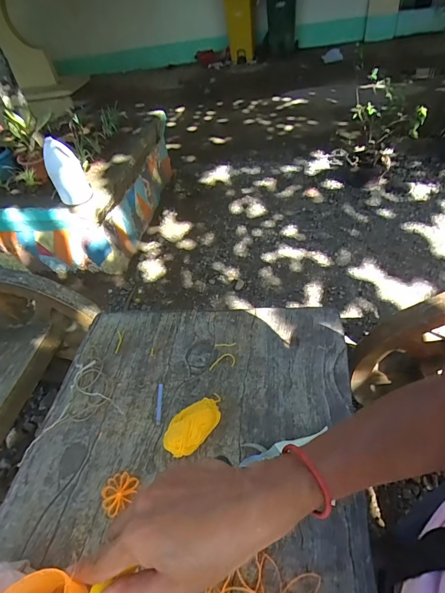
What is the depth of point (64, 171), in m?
1.55
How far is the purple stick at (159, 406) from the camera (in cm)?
70.1
